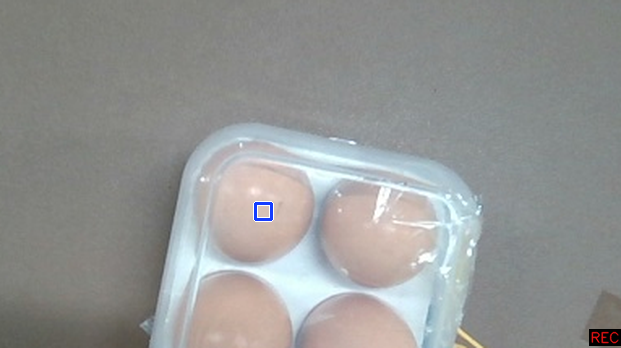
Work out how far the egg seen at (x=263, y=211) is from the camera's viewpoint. 205 mm
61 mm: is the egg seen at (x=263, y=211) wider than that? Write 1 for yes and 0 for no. 0
